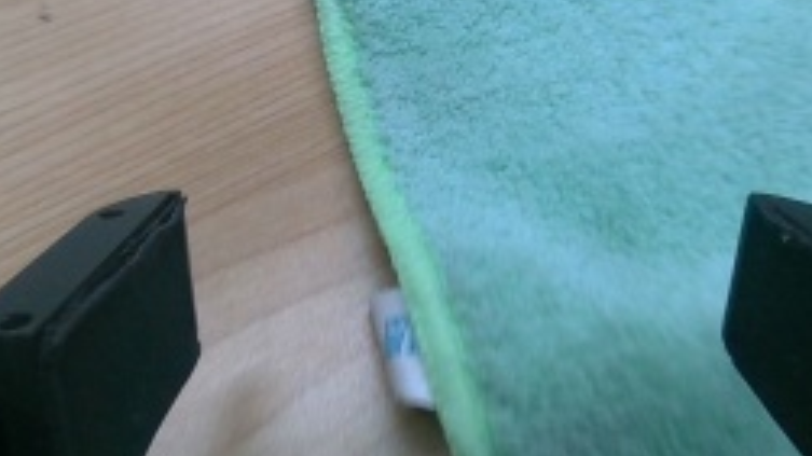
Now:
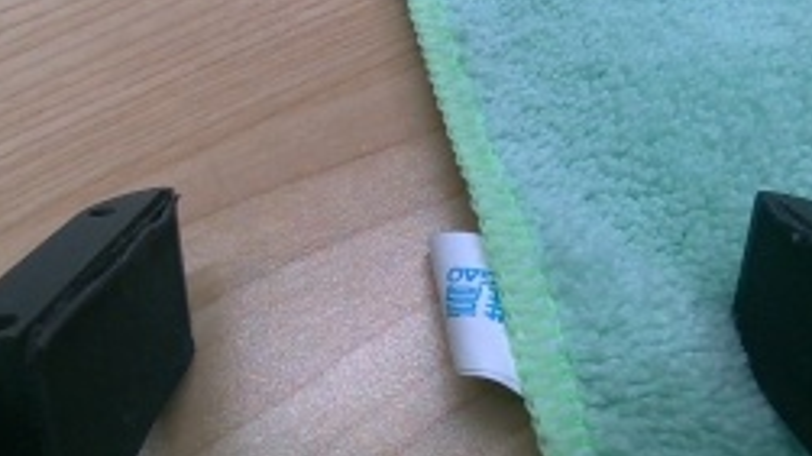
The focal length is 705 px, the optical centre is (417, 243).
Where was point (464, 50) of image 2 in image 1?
[387, 150]
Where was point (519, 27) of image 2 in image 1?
[434, 123]
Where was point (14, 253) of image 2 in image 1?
hidden
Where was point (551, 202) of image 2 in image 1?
[460, 268]
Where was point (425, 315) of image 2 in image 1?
[360, 363]
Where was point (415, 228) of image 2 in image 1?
[353, 291]
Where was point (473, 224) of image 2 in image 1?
[395, 279]
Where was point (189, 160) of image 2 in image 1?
hidden
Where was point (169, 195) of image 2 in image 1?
on the gripper
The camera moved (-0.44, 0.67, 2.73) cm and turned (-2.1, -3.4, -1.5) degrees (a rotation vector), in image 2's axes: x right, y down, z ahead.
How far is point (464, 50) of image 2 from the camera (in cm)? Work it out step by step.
Match in image 1: (387, 150)
Lens distortion: small
Corrected for the turn = (387, 150) rotated by (2.1, 3.4, 1.5) degrees = (432, 123)
Shift in y = 123 - 50 = 73 px
Pixels from centre = 123 - 243 = -120 px
Depth = (focal length · move down - pixels from centre · move ahead) / shift = (705 · 0.67 - (-120) · 2.73) / 73 = (472.35 - (-327.6)) / 73 = 799.95 / 73 = 11.0 cm
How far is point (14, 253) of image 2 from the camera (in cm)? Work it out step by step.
Match in image 1: hidden, so can't triangulate
Estimated depth ≈ 10.8 cm
